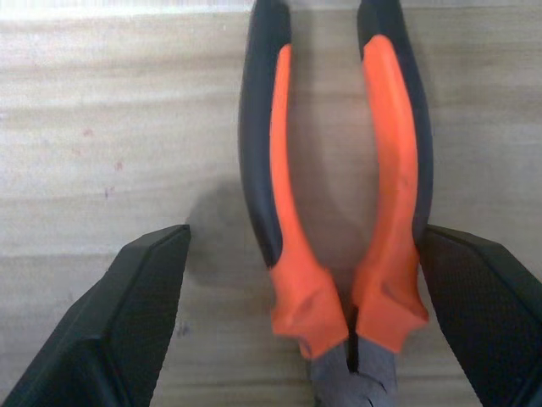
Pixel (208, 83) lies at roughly 106mm from the camera.
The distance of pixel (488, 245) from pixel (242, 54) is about 87mm.
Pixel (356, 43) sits 108mm from the camera.
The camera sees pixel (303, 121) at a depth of 106mm.
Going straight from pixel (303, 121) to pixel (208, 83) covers 32mm.
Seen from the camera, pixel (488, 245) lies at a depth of 75mm.
